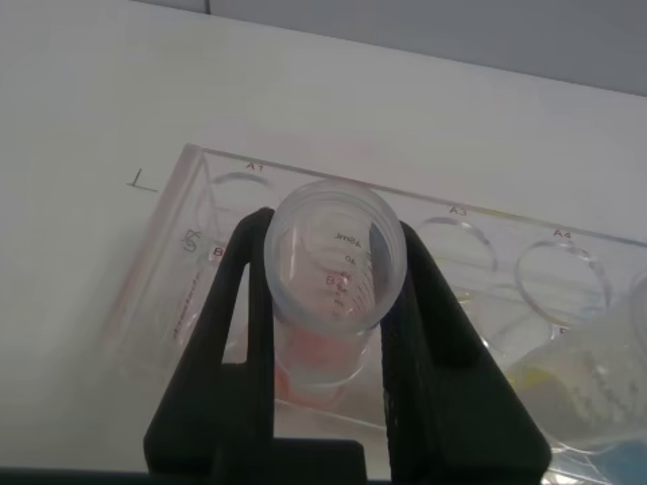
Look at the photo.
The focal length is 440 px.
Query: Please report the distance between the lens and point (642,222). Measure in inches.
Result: Approximately 10.0 inches.
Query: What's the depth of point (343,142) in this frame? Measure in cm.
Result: About 26.3 centimeters.
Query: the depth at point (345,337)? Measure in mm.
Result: The camera is 96 millimeters from point (345,337).
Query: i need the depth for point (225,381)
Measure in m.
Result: Roughly 0.074 meters from the viewpoint.
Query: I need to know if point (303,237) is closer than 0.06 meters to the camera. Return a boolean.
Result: False
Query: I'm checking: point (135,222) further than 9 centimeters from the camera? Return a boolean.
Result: True
